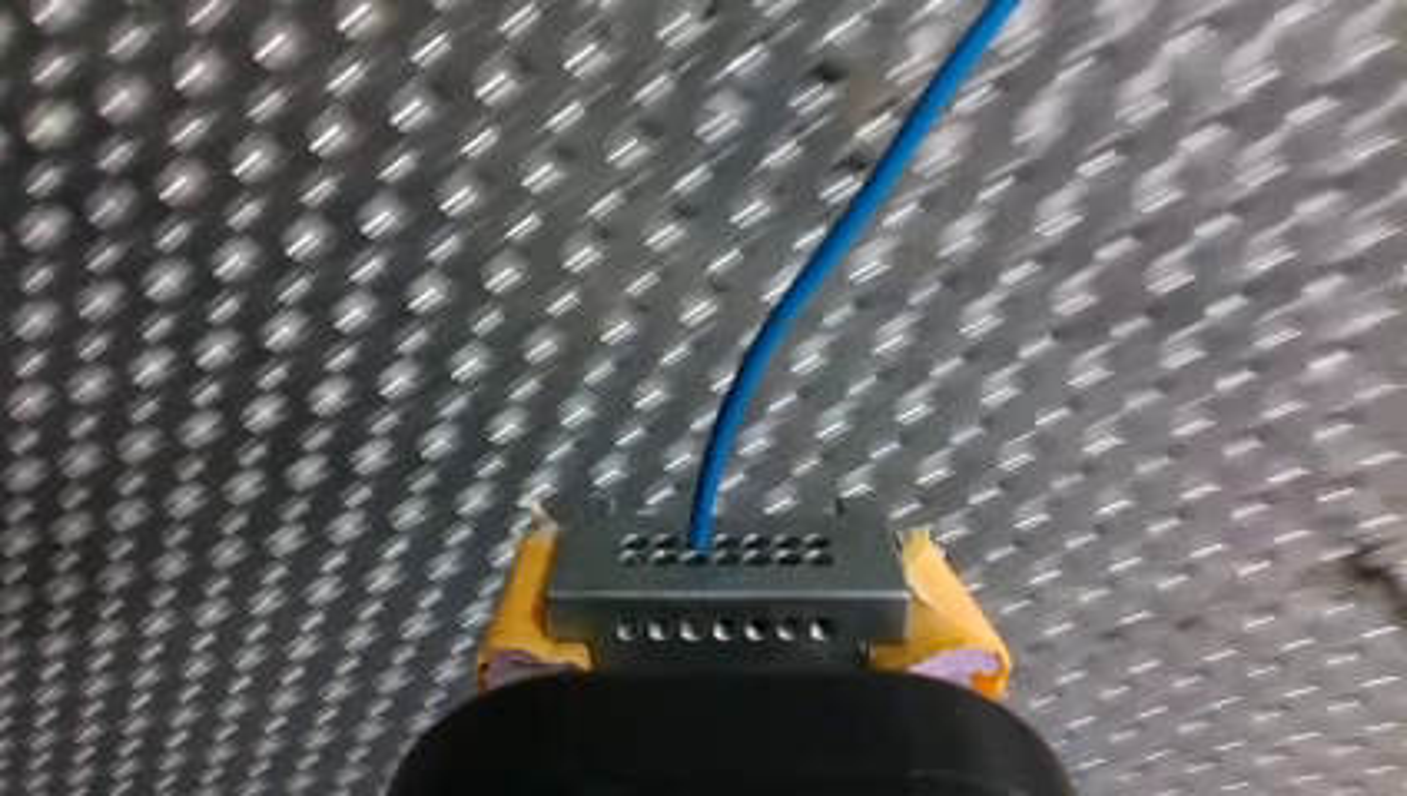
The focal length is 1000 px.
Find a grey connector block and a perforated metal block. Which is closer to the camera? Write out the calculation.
Grey connector block: at (774, 605), depth ~ 11.1 cm
Perforated metal block: at (406, 230), depth ~ 22.5 cm
Compare the depths: 11.1 < 22.5
Closer to the camera: grey connector block
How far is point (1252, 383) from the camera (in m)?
0.227
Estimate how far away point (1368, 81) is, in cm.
18.9
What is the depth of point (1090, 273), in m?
0.216
